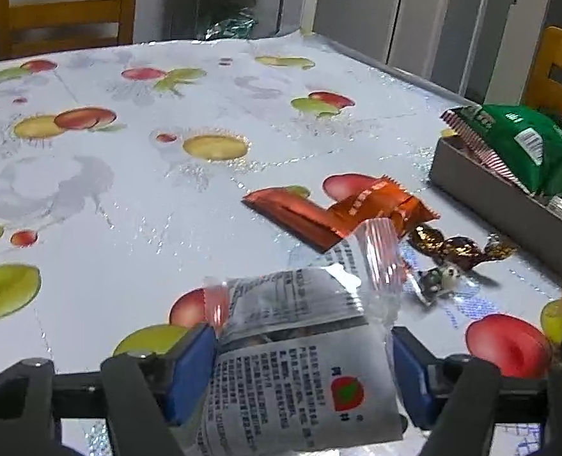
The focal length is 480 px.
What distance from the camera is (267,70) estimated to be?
0.62m

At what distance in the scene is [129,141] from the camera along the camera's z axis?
38.5cm

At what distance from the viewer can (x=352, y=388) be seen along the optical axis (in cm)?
12.0

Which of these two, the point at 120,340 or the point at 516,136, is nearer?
the point at 120,340

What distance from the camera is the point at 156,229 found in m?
0.29

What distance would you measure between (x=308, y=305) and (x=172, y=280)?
0.13m

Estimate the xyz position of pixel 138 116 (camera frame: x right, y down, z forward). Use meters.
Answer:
(-0.137, -0.106, 0.432)

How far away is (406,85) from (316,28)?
245.7 cm

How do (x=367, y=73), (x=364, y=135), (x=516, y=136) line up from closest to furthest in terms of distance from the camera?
(x=516, y=136)
(x=364, y=135)
(x=367, y=73)

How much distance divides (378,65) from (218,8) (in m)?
1.00

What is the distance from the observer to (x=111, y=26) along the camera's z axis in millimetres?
1276

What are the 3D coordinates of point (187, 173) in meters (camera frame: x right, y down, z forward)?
(-0.071, -0.041, 0.352)

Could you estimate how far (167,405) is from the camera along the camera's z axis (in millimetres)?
94

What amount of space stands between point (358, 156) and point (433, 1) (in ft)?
7.45

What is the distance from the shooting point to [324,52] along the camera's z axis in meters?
0.72

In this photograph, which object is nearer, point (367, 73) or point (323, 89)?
point (323, 89)

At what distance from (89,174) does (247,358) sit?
25.5 cm

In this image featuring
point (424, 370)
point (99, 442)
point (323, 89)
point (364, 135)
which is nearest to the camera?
point (424, 370)

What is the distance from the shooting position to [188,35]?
1.46 m

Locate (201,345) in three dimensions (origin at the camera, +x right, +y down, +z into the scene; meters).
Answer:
(-0.022, 0.033, 0.128)

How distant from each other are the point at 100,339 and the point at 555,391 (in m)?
0.19

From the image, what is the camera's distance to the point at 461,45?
2.50 m
